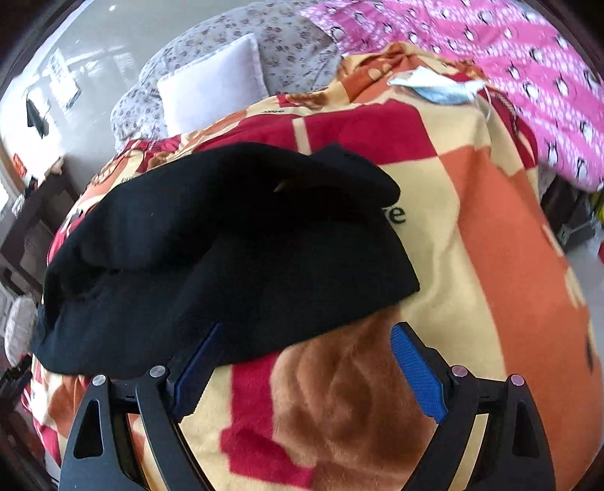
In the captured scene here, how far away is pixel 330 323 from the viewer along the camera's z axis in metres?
0.130

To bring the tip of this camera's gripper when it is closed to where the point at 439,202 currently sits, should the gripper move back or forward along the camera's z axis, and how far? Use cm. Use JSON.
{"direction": "forward", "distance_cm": 2.8}

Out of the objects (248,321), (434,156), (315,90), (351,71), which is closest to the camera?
(248,321)

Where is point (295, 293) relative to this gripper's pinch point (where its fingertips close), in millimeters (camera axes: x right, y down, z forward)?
(-8, -16, 10)

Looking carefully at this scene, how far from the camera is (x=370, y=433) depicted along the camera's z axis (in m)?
0.089

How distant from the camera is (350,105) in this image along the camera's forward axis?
17.14 inches

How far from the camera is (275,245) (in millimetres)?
153

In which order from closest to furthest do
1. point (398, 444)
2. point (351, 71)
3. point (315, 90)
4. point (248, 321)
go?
point (398, 444), point (248, 321), point (351, 71), point (315, 90)

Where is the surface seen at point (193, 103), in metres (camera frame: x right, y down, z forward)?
(-0.356, -0.489, 0.545)

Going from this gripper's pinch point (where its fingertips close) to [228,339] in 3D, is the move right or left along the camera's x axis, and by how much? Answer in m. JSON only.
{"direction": "left", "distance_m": 0.050}

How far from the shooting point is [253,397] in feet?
0.388

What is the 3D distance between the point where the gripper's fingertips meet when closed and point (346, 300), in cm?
2.6

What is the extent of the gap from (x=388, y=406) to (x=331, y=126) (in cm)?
23.0

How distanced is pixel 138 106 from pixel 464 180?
1114 mm

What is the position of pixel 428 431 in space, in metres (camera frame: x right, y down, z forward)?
(0.064, 0.090, 0.085)

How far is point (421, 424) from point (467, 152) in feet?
0.721

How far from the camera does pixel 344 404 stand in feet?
0.336

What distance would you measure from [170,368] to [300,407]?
0.073 meters

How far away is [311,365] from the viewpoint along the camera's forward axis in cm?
11.9

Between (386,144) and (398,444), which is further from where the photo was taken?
(386,144)

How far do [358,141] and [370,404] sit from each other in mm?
210

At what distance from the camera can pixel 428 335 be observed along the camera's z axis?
0.118 m

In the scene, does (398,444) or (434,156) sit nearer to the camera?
(398,444)

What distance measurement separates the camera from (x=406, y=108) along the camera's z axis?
19.0 centimetres

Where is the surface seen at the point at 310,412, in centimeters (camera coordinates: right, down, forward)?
(0.2, 8.1, 10.4)

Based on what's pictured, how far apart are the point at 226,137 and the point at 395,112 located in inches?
7.65

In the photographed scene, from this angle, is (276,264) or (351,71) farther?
(351,71)
